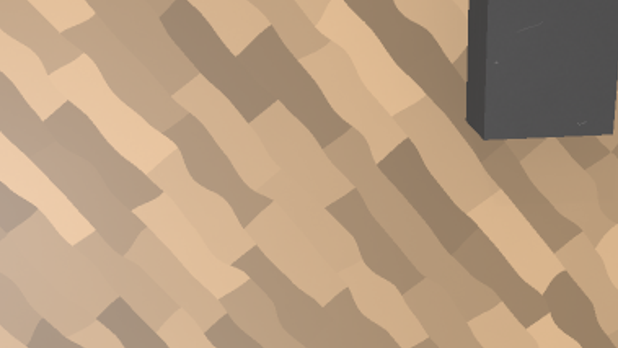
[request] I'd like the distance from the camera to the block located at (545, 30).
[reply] Around 17.7 cm.
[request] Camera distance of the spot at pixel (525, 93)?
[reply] Around 18.1 cm.
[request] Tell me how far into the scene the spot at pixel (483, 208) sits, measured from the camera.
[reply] Around 21.1 cm.
